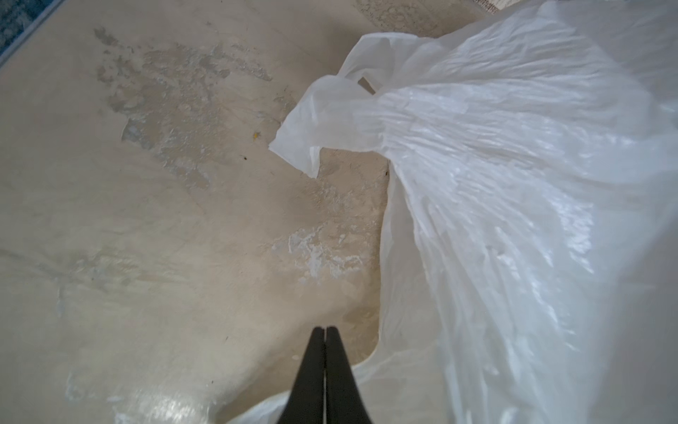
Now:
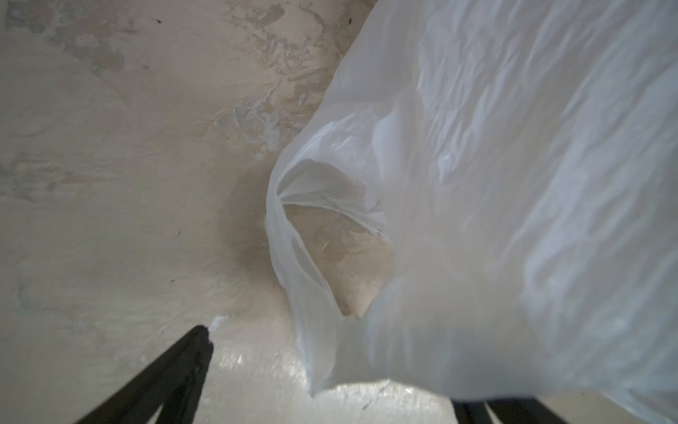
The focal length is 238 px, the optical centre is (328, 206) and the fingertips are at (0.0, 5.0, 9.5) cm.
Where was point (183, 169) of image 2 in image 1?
[240, 282]
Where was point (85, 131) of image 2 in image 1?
[166, 237]
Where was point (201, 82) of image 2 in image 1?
[268, 212]
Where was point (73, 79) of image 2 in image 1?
[166, 192]
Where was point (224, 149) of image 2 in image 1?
[276, 270]
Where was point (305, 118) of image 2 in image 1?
[342, 254]
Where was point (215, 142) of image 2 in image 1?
[270, 262]
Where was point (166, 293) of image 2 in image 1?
[204, 393]
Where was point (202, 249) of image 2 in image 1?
[242, 355]
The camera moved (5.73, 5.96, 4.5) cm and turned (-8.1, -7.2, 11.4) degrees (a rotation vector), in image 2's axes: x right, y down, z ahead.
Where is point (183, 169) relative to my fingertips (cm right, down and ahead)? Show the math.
Same point in image 1: (240, 282)
Lens distortion: small
Corrected for the turn = (240, 282) rotated by (8.1, 7.2, -11.4) degrees = (287, 256)
Shift in x = 287 - 183 = 104 px
Pixels from centre = 287 - 328 = -41 px
Depth = (focal length * move right - pixels from centre * move ahead) / shift = (238 * 5.73 - (-41) * 4.5) / 104 = (1363.74 - (-184.5)) / 104 = 1548.24 / 104 = 14.9 cm
Right of the camera: about -9.1 cm
Down from the camera: about -2.1 cm
Offset = (right, down, depth) - fingertips = (-9.1, -2.1, 14.9) - (0.0, 5.0, 9.5) = (-9.1, -7.1, 5.4) cm
If I closed now, would that point be between the fingertips? no
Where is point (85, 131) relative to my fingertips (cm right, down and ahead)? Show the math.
Same point in image 1: (166, 237)
Lens distortion: small
Corrected for the turn = (166, 237) rotated by (8.1, 7.2, -11.4) degrees = (214, 228)
Shift in x = 214 - 85 = 129 px
Pixels from centre = 214 - 328 = -114 px
Depth = (focal length * move right - pixels from centre * move ahead) / shift = (238 * 5.73 - (-114) * 4.5) / 129 = (1363.74 - (-513)) / 129 = 1876.74 / 129 = 14.5 cm
Right of the camera: about -14.9 cm
Down from the camera: about -4.3 cm
Offset = (right, down, depth) - fingertips = (-14.9, -4.3, 14.5) - (0.0, 5.0, 9.5) = (-14.9, -9.3, 5.0) cm
If I closed now, would that point be between the fingertips? no
